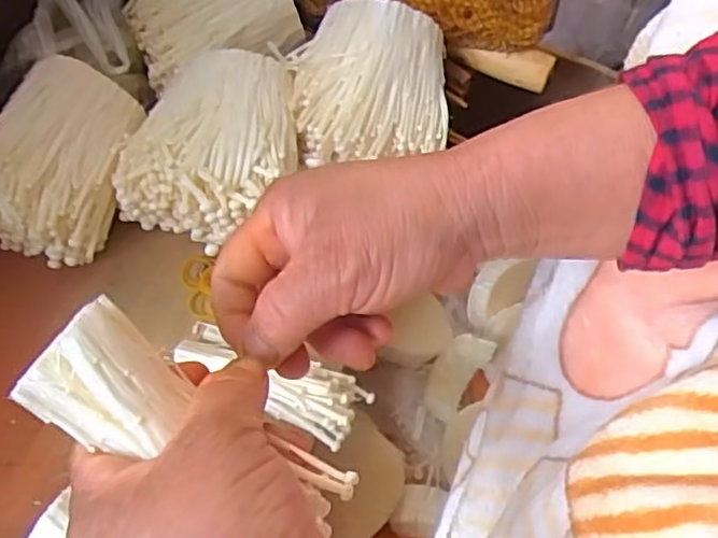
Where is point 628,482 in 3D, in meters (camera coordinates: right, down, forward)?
(0.102, 0.081, 0.263)

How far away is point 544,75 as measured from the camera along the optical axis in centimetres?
53.5

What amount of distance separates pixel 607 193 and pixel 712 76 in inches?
2.13

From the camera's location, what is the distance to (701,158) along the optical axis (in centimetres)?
24.7

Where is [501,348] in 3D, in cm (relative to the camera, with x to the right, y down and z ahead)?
(10.7, 6.0, 52.1)

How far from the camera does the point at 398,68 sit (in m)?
0.476

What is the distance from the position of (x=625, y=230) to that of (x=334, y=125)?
0.790 ft

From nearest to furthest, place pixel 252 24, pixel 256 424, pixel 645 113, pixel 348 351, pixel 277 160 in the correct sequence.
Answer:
pixel 256 424, pixel 645 113, pixel 348 351, pixel 277 160, pixel 252 24

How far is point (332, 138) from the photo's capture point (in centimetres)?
46.4

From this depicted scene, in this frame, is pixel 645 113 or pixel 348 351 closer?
pixel 645 113

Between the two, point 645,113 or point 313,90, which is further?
point 313,90

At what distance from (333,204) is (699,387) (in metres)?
0.159

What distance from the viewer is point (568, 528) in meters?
0.267

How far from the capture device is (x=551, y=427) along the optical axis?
35.9 cm

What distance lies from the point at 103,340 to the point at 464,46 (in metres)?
0.399

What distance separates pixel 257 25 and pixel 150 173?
0.147 m

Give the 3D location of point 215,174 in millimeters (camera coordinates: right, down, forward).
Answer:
(-90, -59, 435)

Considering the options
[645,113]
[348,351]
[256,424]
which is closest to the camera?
[256,424]

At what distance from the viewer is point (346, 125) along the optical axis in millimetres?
462

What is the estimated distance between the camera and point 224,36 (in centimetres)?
49.6

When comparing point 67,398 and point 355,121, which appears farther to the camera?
point 355,121

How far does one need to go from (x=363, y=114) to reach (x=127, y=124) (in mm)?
160

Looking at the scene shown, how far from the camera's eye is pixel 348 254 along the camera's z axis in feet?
0.827
